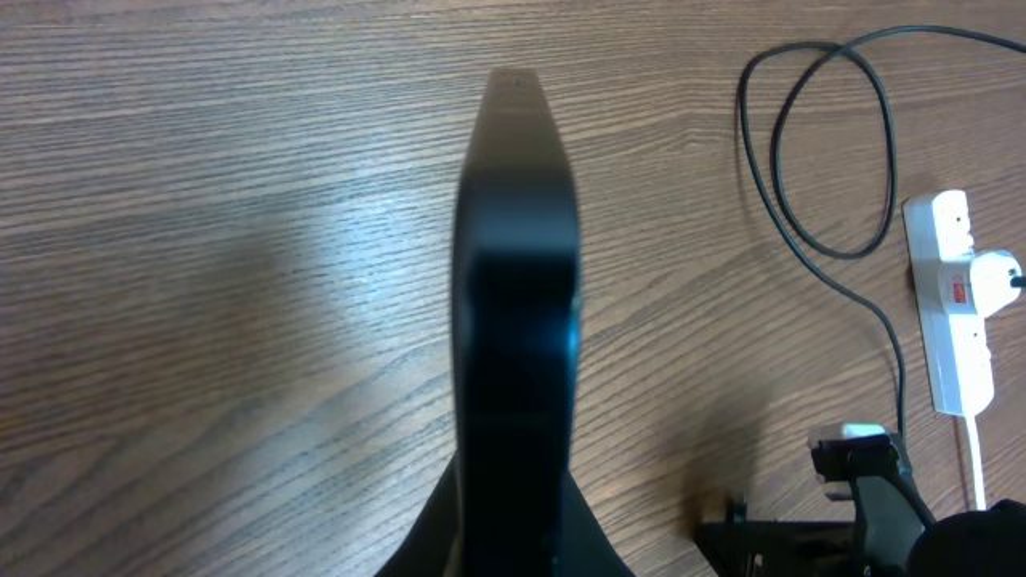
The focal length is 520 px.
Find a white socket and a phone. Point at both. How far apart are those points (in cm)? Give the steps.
White socket: pixel (946, 305), depth ≈ 44.4 cm
Phone: pixel (513, 289), depth ≈ 4.7 cm
Gap in the image plane ≈ 37.2 cm
Depth gap = 44.4 − 4.7 = 39.7 cm
Straight-line distance = √(gap in the image plane² + depth gap²) = √(37.2² + 39.7²) = 54.4 cm
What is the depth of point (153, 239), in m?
0.228
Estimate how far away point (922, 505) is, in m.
0.278
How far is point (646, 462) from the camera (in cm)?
34.3
